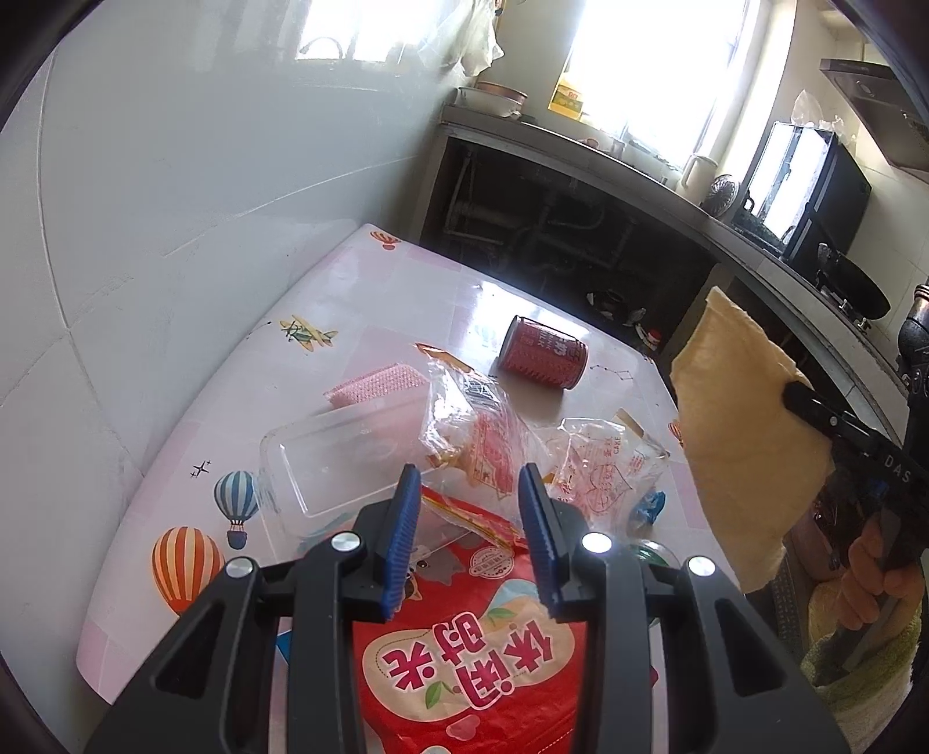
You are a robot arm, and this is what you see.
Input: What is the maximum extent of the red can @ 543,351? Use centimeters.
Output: Roughly 9.6 centimeters.
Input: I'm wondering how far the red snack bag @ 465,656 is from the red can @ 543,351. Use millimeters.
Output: They're about 308 millimeters apart.
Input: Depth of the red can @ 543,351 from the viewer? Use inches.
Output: It's 15.0 inches away.
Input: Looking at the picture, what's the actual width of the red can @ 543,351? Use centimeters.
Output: Approximately 6.4 centimeters.
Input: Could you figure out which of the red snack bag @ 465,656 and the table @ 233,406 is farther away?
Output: The table is further away.
